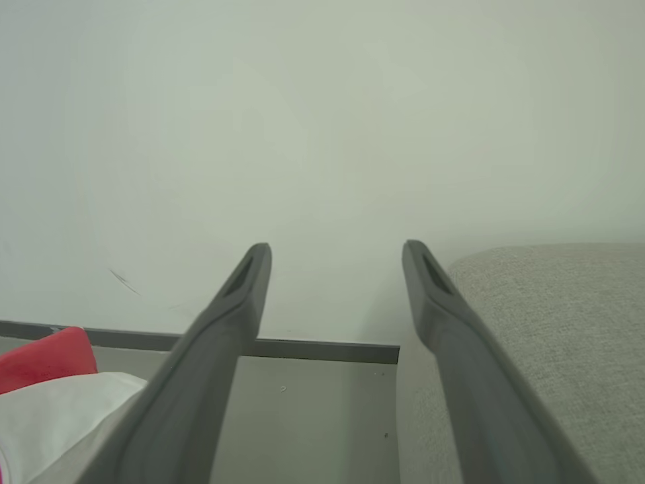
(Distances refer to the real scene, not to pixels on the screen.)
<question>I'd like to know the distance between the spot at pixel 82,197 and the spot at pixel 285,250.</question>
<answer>About 30.3 centimeters.</answer>
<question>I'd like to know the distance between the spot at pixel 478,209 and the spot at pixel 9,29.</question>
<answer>About 57.7 centimeters.</answer>
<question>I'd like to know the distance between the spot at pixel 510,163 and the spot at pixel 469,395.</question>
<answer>About 36.6 centimeters.</answer>
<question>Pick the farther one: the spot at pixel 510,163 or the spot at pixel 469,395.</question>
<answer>The spot at pixel 510,163.</answer>
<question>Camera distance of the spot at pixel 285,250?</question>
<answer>About 47.3 centimeters.</answer>
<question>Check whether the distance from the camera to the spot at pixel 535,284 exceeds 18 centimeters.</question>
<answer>Yes.</answer>
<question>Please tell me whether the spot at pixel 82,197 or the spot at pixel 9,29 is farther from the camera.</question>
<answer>The spot at pixel 82,197.</answer>
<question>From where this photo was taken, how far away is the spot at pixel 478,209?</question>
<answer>About 39.8 centimeters.</answer>
